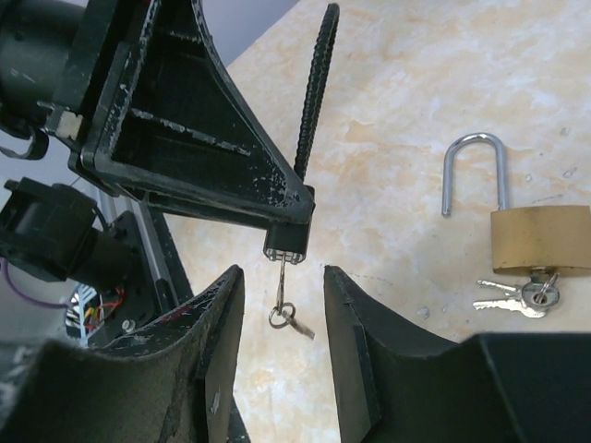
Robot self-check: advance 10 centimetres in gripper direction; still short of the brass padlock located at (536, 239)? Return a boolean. false
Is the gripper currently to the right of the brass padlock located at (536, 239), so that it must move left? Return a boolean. false
